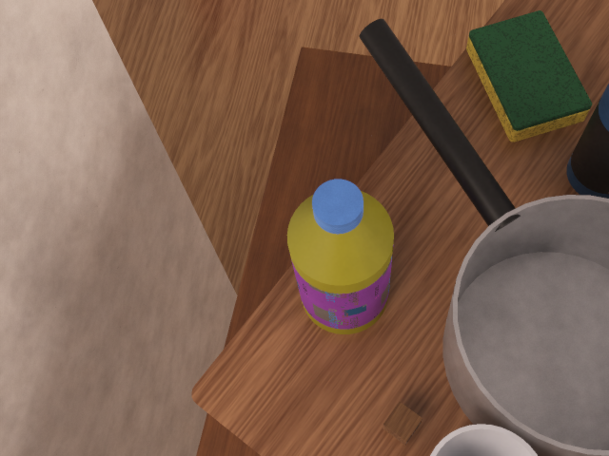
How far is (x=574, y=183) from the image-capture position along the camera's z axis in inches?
24.09

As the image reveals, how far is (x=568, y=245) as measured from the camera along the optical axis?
22.74 inches

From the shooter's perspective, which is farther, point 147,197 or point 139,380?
point 139,380

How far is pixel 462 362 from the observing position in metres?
0.478

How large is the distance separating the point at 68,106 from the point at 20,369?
24.5 centimetres

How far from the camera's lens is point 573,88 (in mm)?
625

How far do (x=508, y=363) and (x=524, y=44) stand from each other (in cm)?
27.2

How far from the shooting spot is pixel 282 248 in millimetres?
615

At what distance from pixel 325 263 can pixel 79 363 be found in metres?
0.453

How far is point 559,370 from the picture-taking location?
0.556 meters

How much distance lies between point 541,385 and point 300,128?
287 mm

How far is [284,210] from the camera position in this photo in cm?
62.9

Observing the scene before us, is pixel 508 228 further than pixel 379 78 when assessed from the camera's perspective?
No

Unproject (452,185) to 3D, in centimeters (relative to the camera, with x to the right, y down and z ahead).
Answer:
(12.2, -3.5, 62.6)

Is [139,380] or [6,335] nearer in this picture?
[6,335]

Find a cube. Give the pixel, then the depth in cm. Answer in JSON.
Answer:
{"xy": [402, 423], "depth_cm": 53.4}

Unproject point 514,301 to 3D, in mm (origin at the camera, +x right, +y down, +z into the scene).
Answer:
(160, 56, 579)

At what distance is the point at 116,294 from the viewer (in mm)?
894
